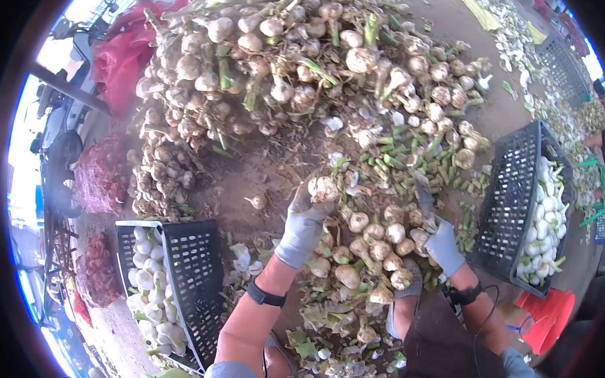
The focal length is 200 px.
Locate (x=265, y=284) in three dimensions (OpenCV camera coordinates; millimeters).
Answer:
(-65, 164, 317)

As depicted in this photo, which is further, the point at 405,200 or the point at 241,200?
the point at 241,200

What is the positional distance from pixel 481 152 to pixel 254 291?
29.39 inches

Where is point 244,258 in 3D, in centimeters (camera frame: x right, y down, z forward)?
(-16.2, 19.1, 52.0)

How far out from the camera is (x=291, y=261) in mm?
335

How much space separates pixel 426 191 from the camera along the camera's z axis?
0.32 m

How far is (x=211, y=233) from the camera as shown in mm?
548

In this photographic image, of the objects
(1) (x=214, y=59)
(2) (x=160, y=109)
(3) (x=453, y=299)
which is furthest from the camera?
(2) (x=160, y=109)

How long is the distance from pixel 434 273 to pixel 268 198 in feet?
1.71

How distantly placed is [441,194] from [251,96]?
546mm

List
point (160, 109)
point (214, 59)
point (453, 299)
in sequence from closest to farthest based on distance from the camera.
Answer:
point (453, 299) < point (214, 59) < point (160, 109)

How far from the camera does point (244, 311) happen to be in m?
0.29

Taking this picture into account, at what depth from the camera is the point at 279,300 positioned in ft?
1.05

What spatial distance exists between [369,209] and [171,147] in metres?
0.60

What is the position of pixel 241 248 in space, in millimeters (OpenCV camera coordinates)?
(-173, 165, 535)

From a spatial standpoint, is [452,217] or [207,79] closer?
[207,79]

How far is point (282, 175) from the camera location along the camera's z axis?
1.785 feet

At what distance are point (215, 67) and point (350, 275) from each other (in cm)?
56.6

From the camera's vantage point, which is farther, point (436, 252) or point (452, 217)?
point (452, 217)

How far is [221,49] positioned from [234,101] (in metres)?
0.15

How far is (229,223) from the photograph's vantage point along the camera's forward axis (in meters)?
0.57

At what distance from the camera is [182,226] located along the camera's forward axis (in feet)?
1.39

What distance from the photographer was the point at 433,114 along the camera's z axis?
17.00 inches
